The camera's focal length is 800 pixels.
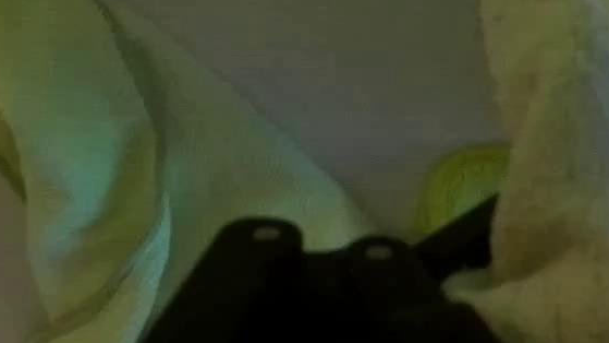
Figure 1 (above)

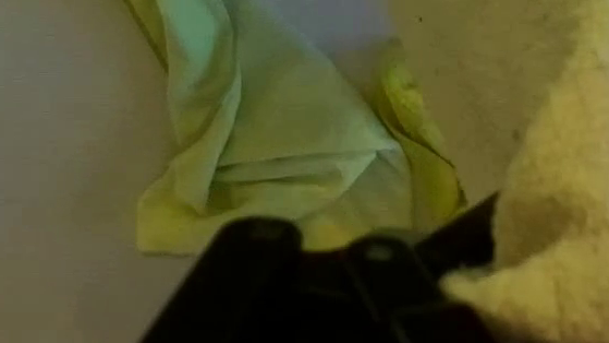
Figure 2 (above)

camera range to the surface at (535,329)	10.4 cm
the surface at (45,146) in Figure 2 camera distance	67.5 cm
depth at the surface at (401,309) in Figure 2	10.9 cm
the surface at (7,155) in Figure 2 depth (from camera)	68.8 cm
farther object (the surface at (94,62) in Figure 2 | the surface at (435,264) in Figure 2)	The surface at (94,62) in Figure 2
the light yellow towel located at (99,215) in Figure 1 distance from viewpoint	31.4 cm
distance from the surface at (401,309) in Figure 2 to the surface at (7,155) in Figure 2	63.5 cm
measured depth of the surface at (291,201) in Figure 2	59.6 cm
